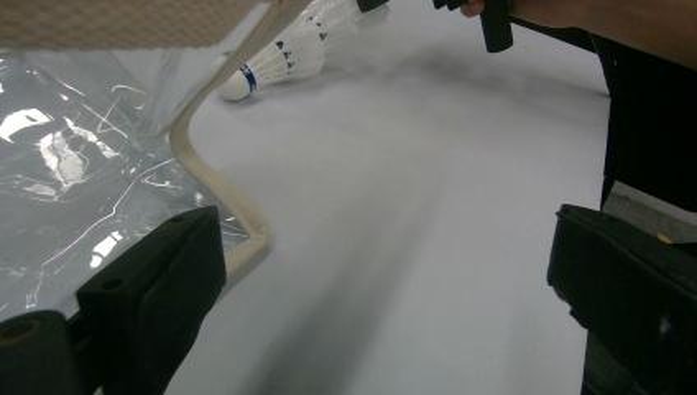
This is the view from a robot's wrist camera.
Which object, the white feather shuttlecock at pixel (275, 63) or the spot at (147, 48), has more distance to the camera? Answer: The white feather shuttlecock at pixel (275, 63)
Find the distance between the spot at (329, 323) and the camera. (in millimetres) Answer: 153 millimetres
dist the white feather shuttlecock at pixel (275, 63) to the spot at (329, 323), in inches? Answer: 7.6 inches
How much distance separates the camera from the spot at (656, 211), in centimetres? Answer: 141.1 centimetres
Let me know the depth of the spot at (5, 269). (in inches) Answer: 5.6 inches
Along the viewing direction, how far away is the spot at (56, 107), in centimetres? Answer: 21.7 centimetres
